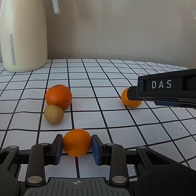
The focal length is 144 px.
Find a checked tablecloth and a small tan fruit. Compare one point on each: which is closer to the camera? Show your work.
Checked tablecloth: at (116, 116), depth ≈ 21.9 cm
Small tan fruit: at (54, 114), depth ≈ 18.7 cm
Depths: 18.7 < 21.9
Closer: small tan fruit
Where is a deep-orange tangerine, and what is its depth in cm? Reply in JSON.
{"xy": [58, 96], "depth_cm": 21.0}
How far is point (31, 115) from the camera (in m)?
0.216
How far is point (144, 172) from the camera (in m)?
0.067
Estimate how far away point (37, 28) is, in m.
0.316
